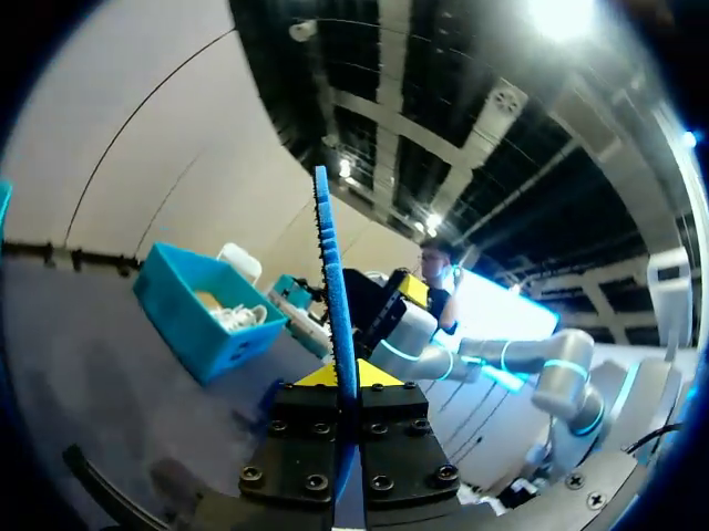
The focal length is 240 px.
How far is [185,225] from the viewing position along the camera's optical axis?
174.9 cm

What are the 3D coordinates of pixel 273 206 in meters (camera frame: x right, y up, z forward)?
(-0.954, 0.782, 2.644)

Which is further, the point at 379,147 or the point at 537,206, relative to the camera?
the point at 379,147

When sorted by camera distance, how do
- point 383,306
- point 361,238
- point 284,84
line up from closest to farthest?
1. point 383,306
2. point 361,238
3. point 284,84

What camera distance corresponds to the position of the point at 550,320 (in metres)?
1.176

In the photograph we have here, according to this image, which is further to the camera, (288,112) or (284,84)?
(288,112)

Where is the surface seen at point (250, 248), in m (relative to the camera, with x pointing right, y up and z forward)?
(-1.270, 0.284, 2.743)

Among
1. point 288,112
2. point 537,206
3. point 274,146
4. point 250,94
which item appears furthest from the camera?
point 288,112

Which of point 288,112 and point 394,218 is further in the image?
point 394,218

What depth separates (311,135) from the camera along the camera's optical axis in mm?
5967

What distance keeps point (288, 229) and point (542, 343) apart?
290.3cm

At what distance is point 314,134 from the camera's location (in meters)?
5.955

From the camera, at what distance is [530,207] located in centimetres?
371.0

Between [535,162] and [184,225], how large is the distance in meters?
5.211

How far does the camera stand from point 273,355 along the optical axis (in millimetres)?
724

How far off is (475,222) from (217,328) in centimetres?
621.3

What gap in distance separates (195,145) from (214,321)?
1.755 m

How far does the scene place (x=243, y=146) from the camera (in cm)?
179.3

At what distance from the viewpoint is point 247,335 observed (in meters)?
0.454

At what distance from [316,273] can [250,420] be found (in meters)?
2.305

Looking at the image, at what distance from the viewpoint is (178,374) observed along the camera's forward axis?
326mm

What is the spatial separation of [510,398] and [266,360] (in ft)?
7.880

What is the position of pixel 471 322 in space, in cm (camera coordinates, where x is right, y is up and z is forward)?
(91.6, -39.7, 160.6)
